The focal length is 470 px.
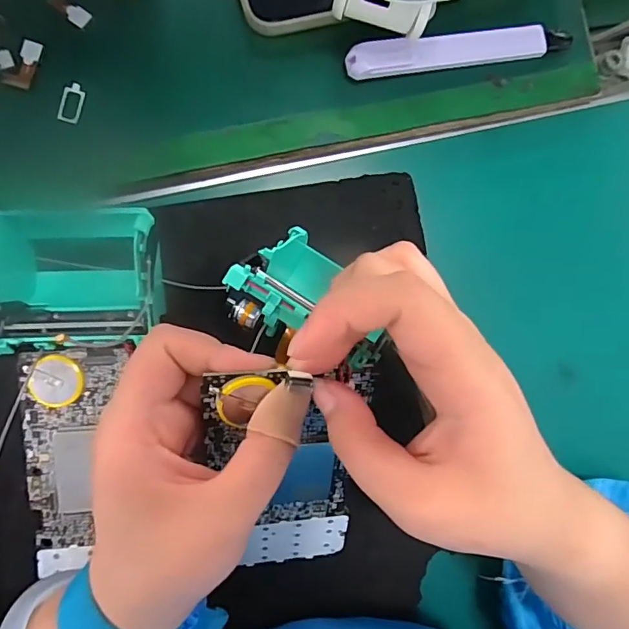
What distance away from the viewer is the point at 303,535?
0.24m

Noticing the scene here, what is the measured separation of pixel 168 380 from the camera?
166 mm

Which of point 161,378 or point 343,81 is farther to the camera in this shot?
point 343,81

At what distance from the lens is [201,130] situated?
9.37 inches

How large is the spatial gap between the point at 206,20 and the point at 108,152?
84 millimetres

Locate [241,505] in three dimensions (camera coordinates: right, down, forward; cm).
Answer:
(-2.5, 6.5, 16.0)

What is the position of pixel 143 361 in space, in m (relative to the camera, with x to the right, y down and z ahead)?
(-0.060, 0.016, 0.164)

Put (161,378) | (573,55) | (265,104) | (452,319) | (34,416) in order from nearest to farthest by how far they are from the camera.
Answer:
(452,319)
(161,378)
(34,416)
(265,104)
(573,55)

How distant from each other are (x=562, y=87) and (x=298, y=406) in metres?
0.24

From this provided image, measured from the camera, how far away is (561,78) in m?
0.27

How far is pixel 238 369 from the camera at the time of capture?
17.0 centimetres

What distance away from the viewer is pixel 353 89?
0.813 feet

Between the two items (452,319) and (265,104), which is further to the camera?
(265,104)

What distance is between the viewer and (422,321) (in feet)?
0.45

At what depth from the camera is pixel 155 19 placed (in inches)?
9.26

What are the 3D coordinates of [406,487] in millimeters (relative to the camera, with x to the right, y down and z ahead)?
(30, 57, 155)

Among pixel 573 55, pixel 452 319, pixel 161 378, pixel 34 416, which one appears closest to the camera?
pixel 452 319

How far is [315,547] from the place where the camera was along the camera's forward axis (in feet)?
0.81

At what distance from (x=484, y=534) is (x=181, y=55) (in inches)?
9.84

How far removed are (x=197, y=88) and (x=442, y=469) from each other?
0.690 ft

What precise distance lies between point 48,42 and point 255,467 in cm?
21.9

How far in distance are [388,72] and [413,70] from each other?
13 millimetres
